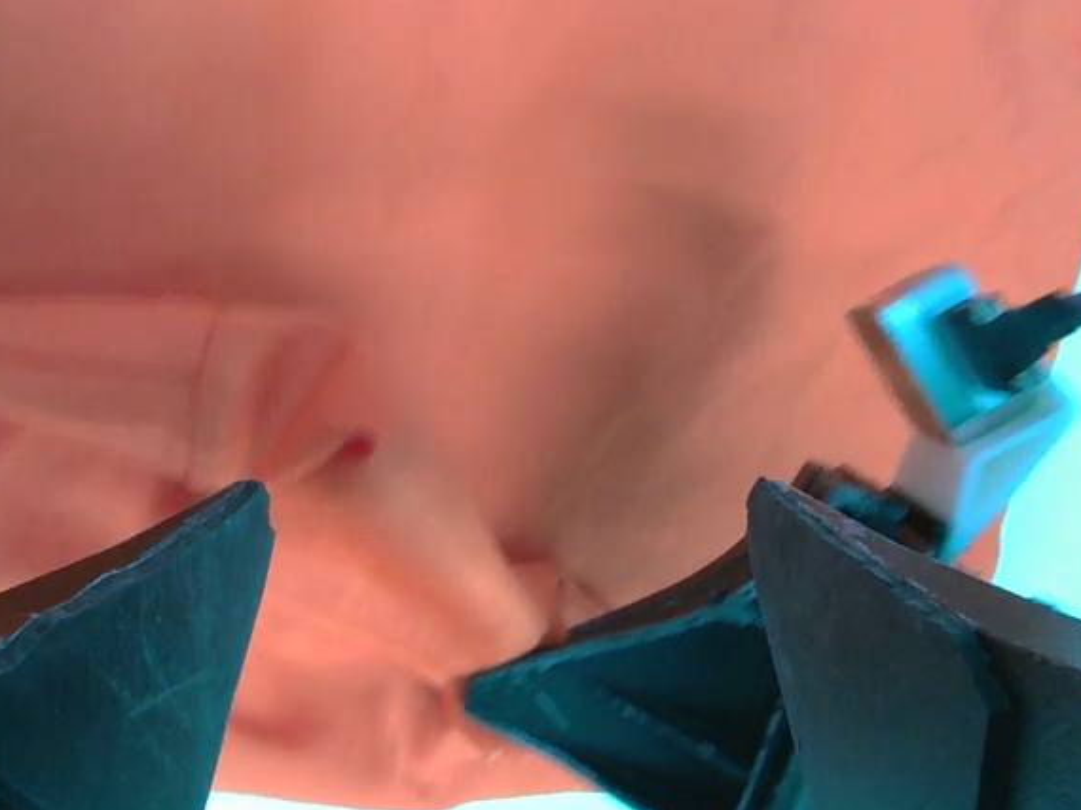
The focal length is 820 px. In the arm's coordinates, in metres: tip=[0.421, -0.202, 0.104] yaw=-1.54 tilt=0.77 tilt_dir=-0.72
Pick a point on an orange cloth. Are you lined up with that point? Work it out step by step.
Orange cloth: pixel (183, 205)
Going straight down, the gripper lands at: (340, 402)
Error right in the image ≈ -0.032 m
Error up in the image ≈ 0.050 m
Image right, in the arm's axes = (cos(yaw), sin(yaw)) = (cos(-1.54), sin(-1.54)) = (0.031, -1.000)
Image up, in the arm's axes = (-sin(yaw), cos(yaw)) = (1.000, 0.031)
Move = error right × image right + error up × image up = -0.032 × (0.031, -1.000) + 0.050 × (1.000, 0.031) = (0.049, 0.034) m
New position = tip + move = (0.421, -0.202) + (0.049, 0.034) = (0.470, -0.168) m
Length of the move = √(0.049² + 0.034²) = 0.060 m
Lined up (within 0.02 m)? 0.060 ≥ 0.02, so no
